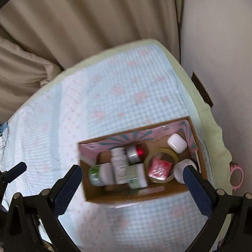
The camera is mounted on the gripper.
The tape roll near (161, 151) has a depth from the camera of 33 centimeters.
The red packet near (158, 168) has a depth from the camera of 24 centimeters.
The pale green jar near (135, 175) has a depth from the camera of 28 centimeters.
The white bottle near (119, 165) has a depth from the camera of 32 centimeters.
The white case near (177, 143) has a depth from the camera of 32 centimeters.
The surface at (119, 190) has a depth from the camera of 33 centimeters.
